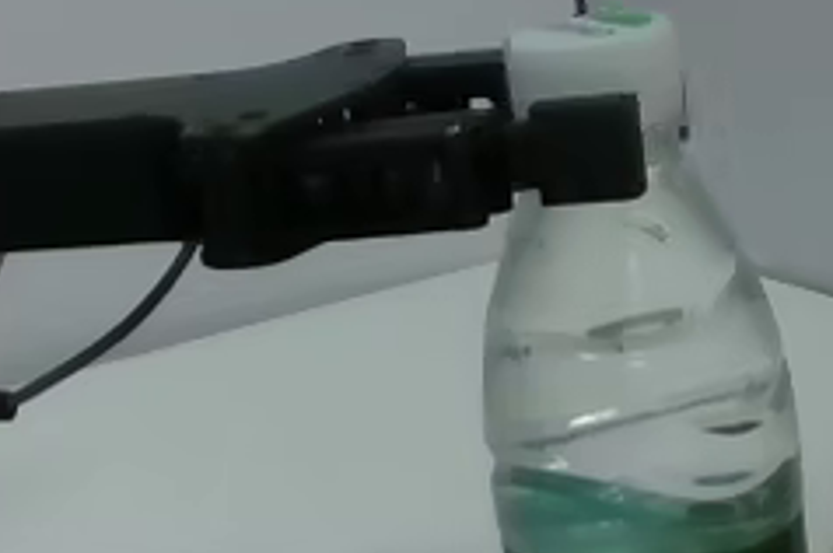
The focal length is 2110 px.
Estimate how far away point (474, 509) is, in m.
0.66
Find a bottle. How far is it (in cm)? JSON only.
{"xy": [649, 523], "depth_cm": 38.7}
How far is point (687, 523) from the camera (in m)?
0.39
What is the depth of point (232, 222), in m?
0.37
